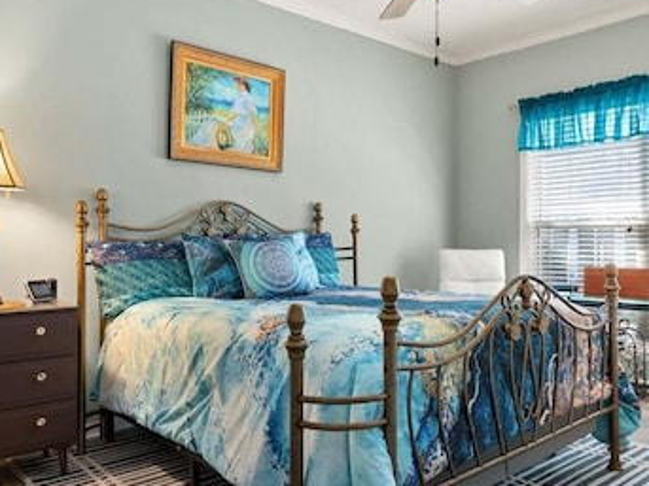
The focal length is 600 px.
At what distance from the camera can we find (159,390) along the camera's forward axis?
264 centimetres

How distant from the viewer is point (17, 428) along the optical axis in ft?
8.65

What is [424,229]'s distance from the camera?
516 cm

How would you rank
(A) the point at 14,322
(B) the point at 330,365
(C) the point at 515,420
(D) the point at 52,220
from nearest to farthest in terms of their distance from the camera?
1. (B) the point at 330,365
2. (C) the point at 515,420
3. (A) the point at 14,322
4. (D) the point at 52,220

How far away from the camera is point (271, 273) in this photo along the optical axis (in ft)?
10.8

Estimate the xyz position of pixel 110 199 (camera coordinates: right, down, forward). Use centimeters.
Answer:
(-117, -24, 343)

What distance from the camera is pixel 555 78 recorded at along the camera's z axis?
184 inches

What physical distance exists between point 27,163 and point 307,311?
5.53ft

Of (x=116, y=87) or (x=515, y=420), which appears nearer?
(x=515, y=420)

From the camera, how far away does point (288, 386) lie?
6.06 ft

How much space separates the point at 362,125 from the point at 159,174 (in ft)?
5.67

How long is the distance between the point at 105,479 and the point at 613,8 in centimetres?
436

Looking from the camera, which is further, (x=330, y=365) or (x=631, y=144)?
(x=631, y=144)

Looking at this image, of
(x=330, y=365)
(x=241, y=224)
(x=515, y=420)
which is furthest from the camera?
(x=241, y=224)

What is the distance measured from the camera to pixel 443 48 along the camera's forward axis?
16.8ft

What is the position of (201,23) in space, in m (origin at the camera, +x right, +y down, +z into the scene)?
(-0.75, -1.36, 3.80)

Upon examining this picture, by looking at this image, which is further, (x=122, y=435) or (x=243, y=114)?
(x=243, y=114)

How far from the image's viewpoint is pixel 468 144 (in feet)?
17.6

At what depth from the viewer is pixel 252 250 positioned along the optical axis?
3.35m

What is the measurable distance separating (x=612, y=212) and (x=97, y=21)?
368 cm

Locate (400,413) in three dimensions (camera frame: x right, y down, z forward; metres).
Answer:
(0.22, 0.50, 1.71)

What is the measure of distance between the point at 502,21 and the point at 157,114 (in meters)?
2.65

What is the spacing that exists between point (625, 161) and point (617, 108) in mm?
394
